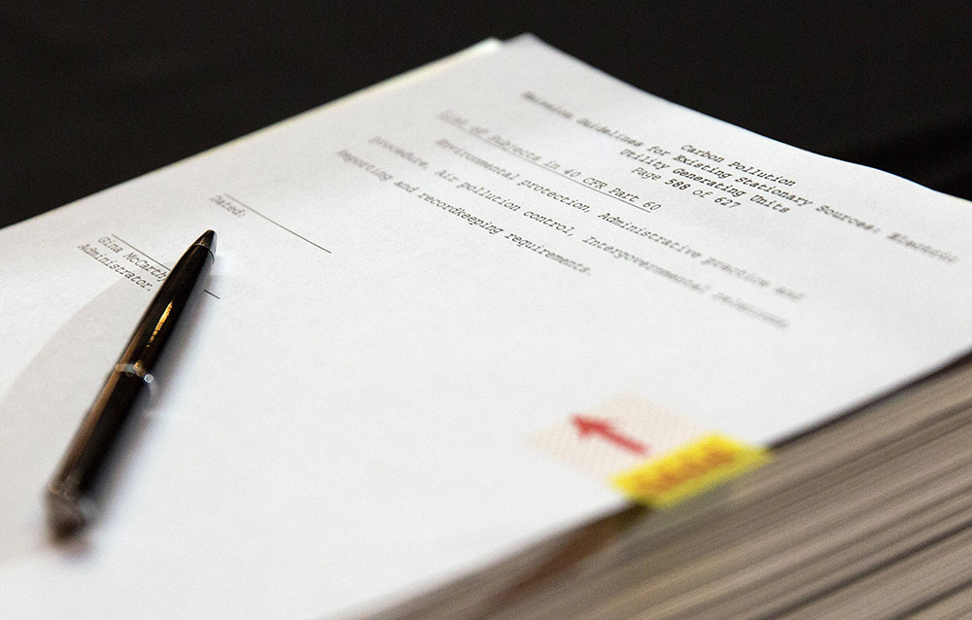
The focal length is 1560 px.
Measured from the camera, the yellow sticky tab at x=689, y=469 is 34 cm away.
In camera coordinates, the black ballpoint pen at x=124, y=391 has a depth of 37 cm.
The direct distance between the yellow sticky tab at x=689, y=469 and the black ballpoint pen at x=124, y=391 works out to 14 cm.
